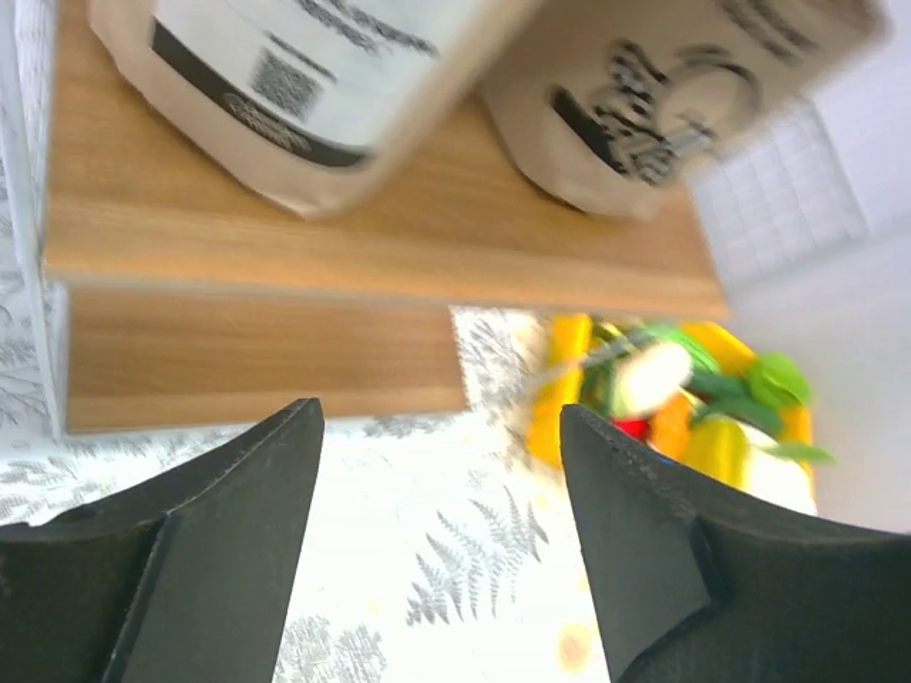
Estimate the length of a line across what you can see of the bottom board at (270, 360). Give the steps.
Real size ≈ 28.2 cm
Edges: (70, 360), (457, 360)
Size in pixels = 457 − 70 = 387 px
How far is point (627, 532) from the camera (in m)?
0.097
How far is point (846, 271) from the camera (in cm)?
65.1
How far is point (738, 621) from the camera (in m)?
0.061
